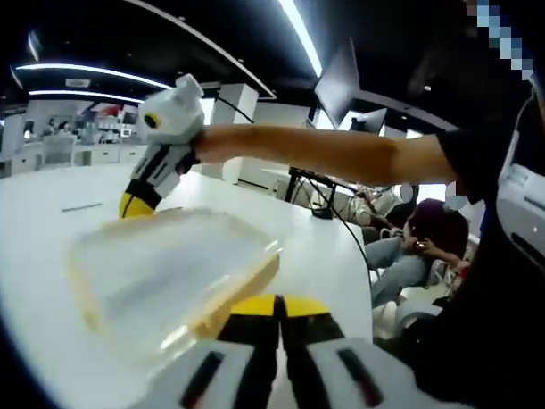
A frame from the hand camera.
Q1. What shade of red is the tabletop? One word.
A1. White

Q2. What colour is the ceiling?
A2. The ceiling is black.

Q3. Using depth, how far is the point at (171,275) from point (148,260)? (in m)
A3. 0.047 metres.

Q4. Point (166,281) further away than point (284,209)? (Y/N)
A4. N.

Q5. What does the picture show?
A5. A person's outstretched arm holds a white and black gripper device over a white table with a blurry, clear item with yellowish edges, while people sit in the background of a bright room.

